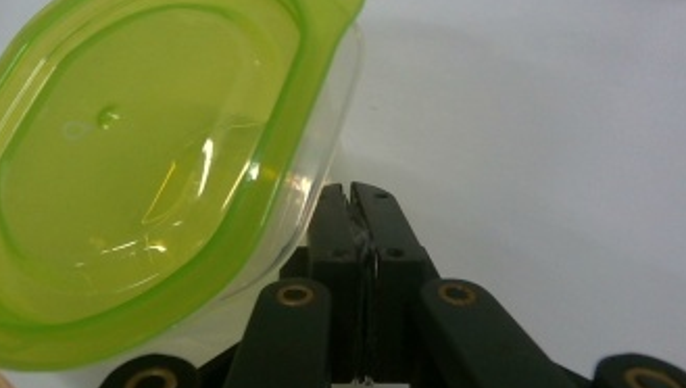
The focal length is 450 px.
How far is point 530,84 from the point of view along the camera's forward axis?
0.483 feet

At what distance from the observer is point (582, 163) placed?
0.134 metres

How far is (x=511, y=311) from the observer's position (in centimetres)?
12.2

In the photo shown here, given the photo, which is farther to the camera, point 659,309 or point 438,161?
point 438,161

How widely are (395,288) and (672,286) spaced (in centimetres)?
8.1

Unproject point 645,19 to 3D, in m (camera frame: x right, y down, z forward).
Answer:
(0.093, -0.054, 0.147)

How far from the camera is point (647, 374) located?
2.37 inches

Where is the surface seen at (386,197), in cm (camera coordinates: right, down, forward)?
(1.0, 0.1, 10.9)

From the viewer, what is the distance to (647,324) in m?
0.115

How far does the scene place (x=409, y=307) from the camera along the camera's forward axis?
0.078 metres

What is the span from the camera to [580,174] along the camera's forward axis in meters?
0.133

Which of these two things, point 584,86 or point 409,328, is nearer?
point 409,328

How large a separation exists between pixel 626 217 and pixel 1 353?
188 millimetres

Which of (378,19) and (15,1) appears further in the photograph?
(15,1)

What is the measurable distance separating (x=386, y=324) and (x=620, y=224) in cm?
8.1

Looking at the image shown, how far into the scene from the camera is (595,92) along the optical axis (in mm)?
141

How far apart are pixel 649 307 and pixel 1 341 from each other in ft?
0.613

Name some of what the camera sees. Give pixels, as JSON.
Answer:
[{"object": "green lid", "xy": [126, 151]}]
